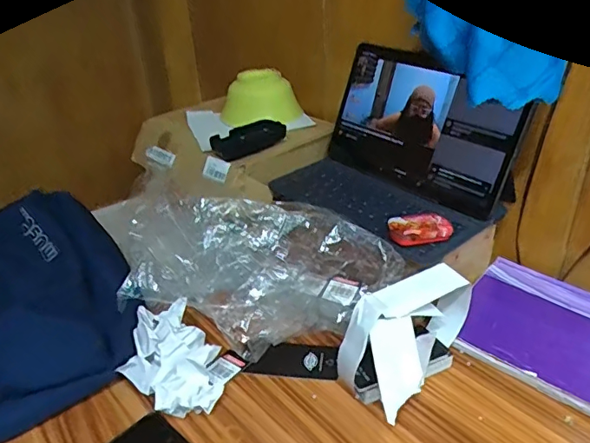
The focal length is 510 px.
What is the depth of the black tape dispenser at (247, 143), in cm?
72.1
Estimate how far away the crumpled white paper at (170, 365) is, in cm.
53.5
